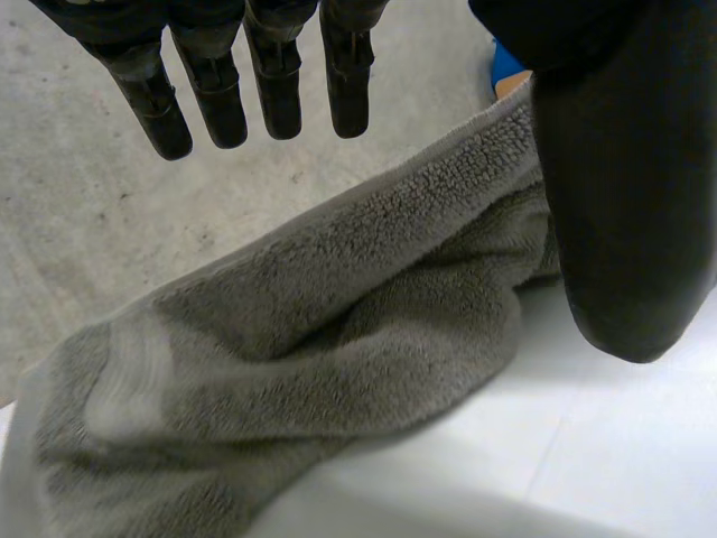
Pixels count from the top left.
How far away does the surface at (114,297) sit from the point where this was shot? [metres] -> 0.552 m
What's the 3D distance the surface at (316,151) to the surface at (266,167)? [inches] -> 4.7 in
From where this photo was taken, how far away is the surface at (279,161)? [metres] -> 0.745 m
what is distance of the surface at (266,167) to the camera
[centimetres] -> 72.4 cm
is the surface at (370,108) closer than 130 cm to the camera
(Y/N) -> Y
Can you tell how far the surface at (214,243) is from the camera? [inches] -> 25.7 in
